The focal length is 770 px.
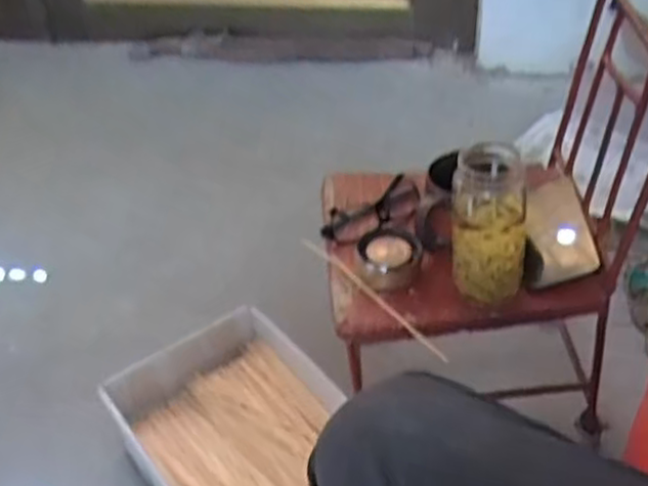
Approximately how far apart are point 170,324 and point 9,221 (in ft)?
1.099

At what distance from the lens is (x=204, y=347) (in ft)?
3.007

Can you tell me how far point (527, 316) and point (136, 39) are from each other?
108.7 cm

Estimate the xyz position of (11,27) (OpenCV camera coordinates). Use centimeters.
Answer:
(-59.8, -41.5, 155.7)

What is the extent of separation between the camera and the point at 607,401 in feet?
3.287

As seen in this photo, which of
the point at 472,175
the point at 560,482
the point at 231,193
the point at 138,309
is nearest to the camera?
the point at 560,482

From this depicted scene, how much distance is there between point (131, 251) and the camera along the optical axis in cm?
116.1

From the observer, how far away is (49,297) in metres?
1.113

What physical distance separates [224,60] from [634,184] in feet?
2.633

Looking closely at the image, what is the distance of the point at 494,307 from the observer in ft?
2.424

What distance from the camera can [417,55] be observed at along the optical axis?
1504 millimetres

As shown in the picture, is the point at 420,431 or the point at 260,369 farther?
the point at 260,369

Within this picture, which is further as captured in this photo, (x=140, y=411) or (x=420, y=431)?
(x=140, y=411)

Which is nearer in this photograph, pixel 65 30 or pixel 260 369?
pixel 260 369

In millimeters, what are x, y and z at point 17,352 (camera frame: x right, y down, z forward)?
(-395, 143, 1041)

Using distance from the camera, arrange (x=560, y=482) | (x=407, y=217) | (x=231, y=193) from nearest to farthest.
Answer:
(x=560, y=482)
(x=407, y=217)
(x=231, y=193)

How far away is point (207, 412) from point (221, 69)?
0.818 meters

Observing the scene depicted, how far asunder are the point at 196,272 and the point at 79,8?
0.683 metres

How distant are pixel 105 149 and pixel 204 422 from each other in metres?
0.693

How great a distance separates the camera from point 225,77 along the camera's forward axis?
58.87 inches

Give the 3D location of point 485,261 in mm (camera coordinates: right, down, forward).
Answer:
(151, 17, 714)

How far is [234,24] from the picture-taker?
1490 mm

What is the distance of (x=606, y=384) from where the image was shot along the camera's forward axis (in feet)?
3.313
